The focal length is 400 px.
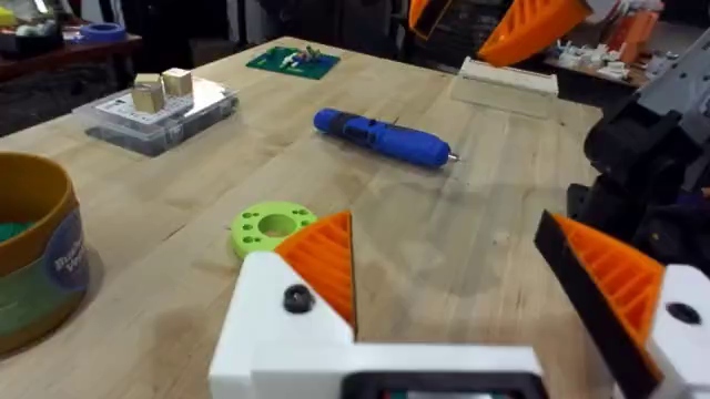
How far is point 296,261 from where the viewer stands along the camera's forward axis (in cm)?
13.6

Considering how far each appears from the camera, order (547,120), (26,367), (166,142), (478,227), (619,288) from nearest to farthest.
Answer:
(619,288)
(26,367)
(478,227)
(166,142)
(547,120)

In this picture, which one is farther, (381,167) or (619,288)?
(381,167)

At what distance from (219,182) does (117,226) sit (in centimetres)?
12.3

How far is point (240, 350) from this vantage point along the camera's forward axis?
9.9 centimetres

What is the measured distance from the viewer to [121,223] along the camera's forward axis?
0.416 metres

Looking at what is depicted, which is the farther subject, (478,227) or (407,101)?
(407,101)

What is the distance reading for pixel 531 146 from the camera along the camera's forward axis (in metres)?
0.664

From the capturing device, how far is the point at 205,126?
0.599 metres

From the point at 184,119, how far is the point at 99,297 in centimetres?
29.2

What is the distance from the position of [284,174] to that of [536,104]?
20.81 inches

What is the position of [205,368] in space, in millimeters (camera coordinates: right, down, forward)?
(-107, 121, 297)

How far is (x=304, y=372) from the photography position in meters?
0.089

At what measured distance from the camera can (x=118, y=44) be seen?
4.094ft

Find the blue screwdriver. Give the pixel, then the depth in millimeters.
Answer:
(383, 136), 564 millimeters

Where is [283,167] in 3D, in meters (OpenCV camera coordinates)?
(-0.090, -0.047, 0.533)

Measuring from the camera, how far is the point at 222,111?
628mm

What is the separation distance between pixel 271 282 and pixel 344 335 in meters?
0.030
